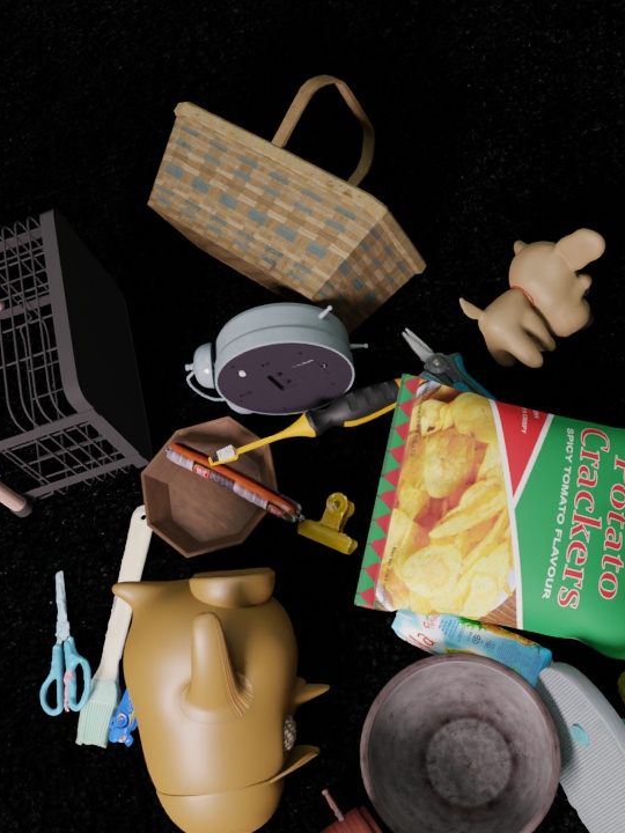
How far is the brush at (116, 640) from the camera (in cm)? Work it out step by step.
Edge pixels: (145, 510), (84, 745)
True size parallel to the image plane ≈ 21.6 cm
Apparent size = √((145 - 84)² + (745 - 510)²) = 243 px
Focal length ≈ 1060 px
Depth = focal length × true size / apparent size = 1060 × 21.6 / 243 = 94.2 cm
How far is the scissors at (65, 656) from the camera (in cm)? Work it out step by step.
Edge pixels: (63, 571), (44, 712)
True size parallel to the image plane ≈ 12.6 cm
Apparent size = √((63 - 44)² + (712 - 571)²) = 142 px
Depth = focal length × true size / apparent size = 1060 × 12.6 / 142 = 94.1 cm
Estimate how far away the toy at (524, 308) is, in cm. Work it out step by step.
Edge pixels: (485, 345), (604, 240)
True size parallel to the image plane ≈ 13.8 cm
Apparent size = √((604 - 485)² + (345 - 240)²) = 159 px
Depth = focal length × true size / apparent size = 1060 × 13.8 / 159 = 92.0 cm
